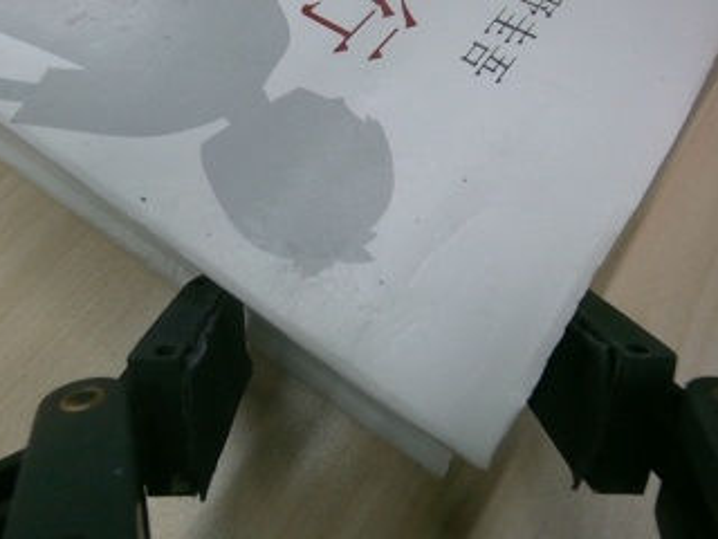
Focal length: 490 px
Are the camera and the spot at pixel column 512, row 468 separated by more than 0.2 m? no
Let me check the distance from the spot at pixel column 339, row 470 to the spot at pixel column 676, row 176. 0.112 m
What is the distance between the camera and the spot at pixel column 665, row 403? 0.066 m
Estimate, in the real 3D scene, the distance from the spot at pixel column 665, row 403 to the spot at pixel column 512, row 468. 0.046 m
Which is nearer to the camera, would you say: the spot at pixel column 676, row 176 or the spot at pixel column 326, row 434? the spot at pixel column 326, row 434
